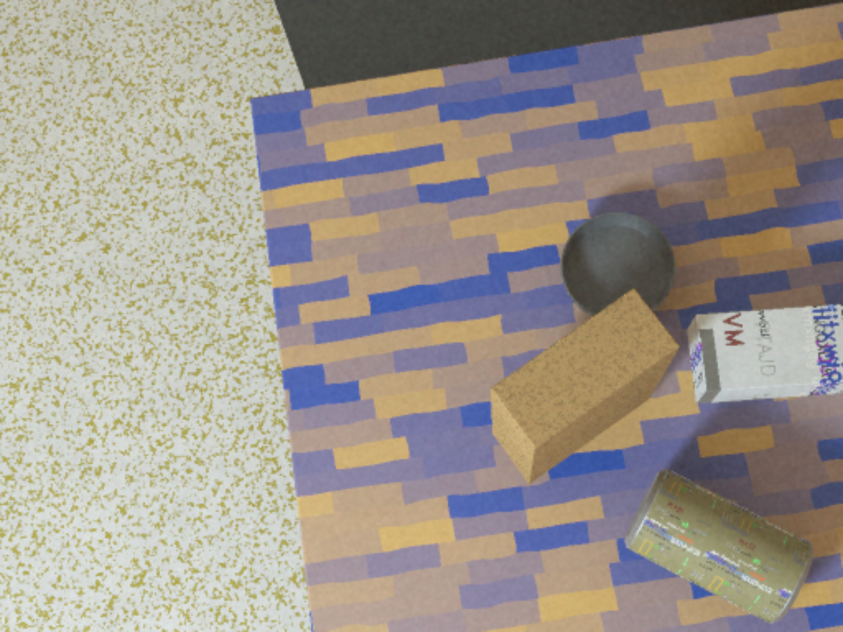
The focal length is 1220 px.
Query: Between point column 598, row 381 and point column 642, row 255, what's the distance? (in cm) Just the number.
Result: 22.6
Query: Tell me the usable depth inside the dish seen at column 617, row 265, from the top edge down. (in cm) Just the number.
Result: 1.7
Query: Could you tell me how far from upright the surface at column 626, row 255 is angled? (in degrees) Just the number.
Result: 90
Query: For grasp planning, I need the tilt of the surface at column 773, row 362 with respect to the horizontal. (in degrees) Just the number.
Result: 0
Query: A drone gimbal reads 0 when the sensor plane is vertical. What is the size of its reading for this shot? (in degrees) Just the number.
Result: 74
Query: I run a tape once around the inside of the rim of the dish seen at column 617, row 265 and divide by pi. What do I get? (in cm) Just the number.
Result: 8.8
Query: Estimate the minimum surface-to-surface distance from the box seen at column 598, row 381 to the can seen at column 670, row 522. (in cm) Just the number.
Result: 5.1
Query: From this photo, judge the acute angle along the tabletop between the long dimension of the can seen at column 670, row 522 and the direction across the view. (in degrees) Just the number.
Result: 28
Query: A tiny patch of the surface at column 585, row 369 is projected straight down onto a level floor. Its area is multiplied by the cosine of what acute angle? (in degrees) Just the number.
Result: 0
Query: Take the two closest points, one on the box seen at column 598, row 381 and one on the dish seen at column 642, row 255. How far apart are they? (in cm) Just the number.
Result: 1.8
